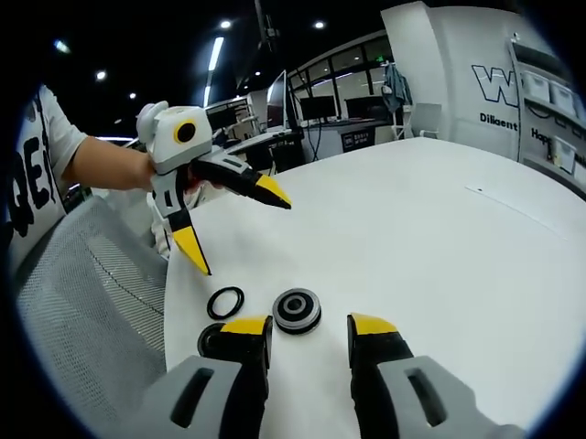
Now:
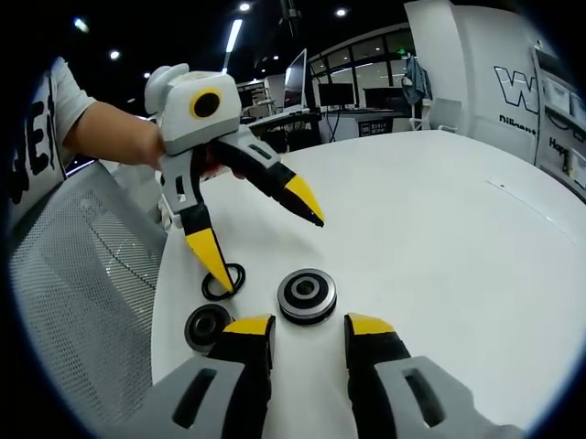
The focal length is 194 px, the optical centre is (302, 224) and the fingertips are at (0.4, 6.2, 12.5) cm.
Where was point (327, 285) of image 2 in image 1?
[312, 302]
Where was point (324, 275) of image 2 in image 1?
[310, 293]
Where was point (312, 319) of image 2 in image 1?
[301, 329]
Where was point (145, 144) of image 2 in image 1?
[137, 170]
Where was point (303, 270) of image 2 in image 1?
[293, 289]
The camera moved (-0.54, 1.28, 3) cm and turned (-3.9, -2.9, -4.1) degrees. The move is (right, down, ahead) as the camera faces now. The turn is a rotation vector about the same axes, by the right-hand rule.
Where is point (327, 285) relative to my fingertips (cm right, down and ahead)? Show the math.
Same point in image 1: (312, 302)
Lens distortion: too large to triangulate
Depth by eye ~ 13.3 cm
Right of the camera ~ 1.8 cm
Down from the camera ~ 4.4 cm
From the fingertips = (right, down, depth) - fingertips = (1.8, 4.4, 13.3) - (0.4, 6.2, 12.5) = (1.4, -1.8, 0.8) cm
Between the fingers? maybe
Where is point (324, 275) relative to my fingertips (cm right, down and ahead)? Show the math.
Same point in image 1: (310, 293)
Lens distortion: small
Corrected for the turn = (310, 293) rotated by (3.9, 2.9, 4.1) degrees = (315, 279)
Parallax in x = 315 - 324 = -9 px, too small to triangulate
Depth by eye ~ 14.0 cm
Right of the camera = (x - centre x) * depth / focal length = (324 - 302) * 14.0 / 194 = 1.6 cm
Down from the camera = (y - centre y) * depth / focal length = (275 - 224) * 14.0 / 194 = 3.7 cm
From the fingertips = (right, down, depth) - fingertips = (1.6, 3.7, 14.0) - (0.4, 6.2, 12.5) = (1.2, -2.5, 1.5) cm
Between the fingers? no
